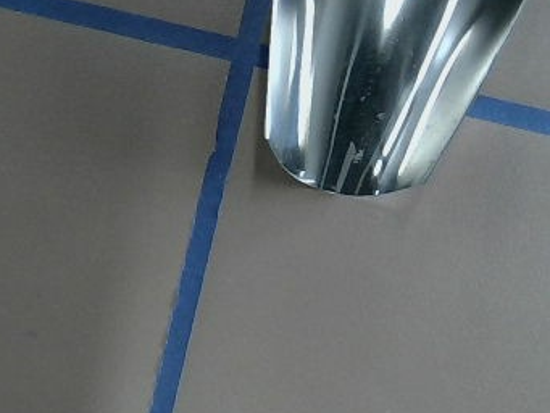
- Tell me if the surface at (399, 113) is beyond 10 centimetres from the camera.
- yes
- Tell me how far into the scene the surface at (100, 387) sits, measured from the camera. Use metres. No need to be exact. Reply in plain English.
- Relative to the camera, the surface at (100, 387) sits at a depth of 0.32 metres.
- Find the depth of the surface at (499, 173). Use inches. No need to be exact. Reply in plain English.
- In this image, the depth of the surface at (499, 173) is roughly 13 inches.
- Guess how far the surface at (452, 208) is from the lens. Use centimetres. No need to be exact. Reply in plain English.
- The distance from the camera to the surface at (452, 208) is 33 centimetres.
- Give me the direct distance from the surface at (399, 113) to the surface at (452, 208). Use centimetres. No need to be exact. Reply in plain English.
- The segment joining the surface at (399, 113) and the surface at (452, 208) has a length of 5 centimetres.
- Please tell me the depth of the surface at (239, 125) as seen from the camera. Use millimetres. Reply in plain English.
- The z-distance from the camera to the surface at (239, 125) is 323 millimetres.
